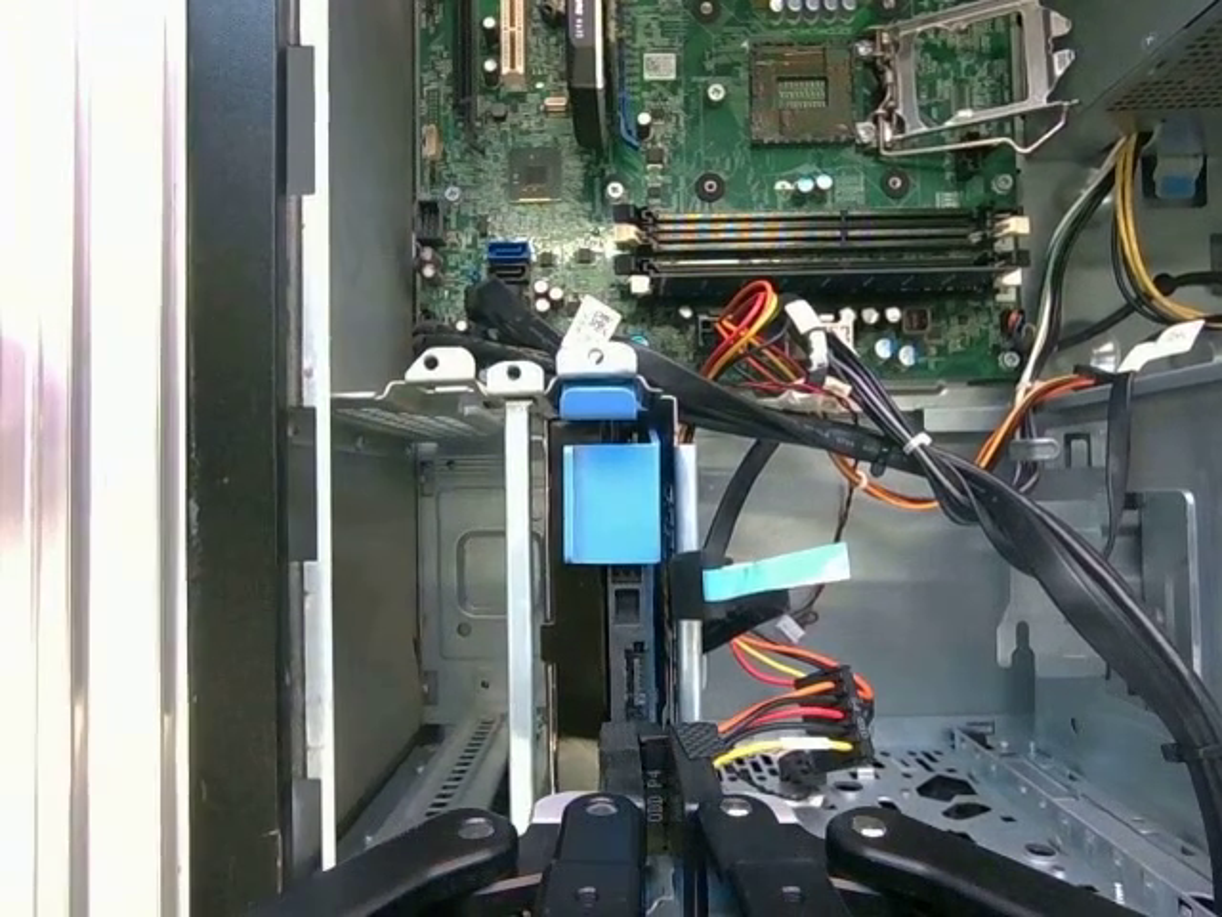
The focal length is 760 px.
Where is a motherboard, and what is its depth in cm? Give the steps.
Pixel: (652, 157)
Edges: (421, 191), (1018, 191)
Apparent span = 1018 − 421 = 597 px
True span ≈ 24.3 cm
Depth = focal length × true span / apparent span = 760 × 24.3 / 597 = 30.9 cm
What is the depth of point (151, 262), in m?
0.330
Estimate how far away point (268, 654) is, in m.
0.148
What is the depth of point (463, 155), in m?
0.309
